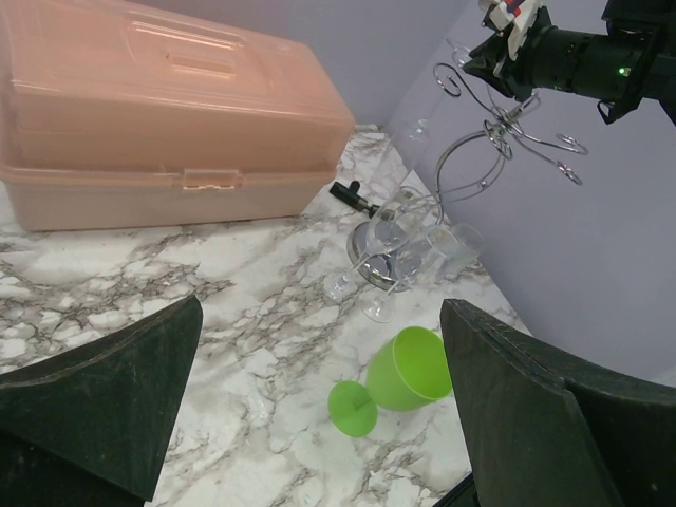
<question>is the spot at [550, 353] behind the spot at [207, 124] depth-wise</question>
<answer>No</answer>
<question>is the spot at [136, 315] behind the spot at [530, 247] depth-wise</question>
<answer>No</answer>
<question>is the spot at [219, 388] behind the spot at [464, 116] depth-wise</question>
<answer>No</answer>
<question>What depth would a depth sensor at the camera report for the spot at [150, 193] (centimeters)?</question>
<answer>50.7</answer>
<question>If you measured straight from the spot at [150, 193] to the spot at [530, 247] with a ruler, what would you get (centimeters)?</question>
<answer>71.1</answer>
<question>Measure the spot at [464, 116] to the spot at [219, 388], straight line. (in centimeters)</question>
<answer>76.0</answer>
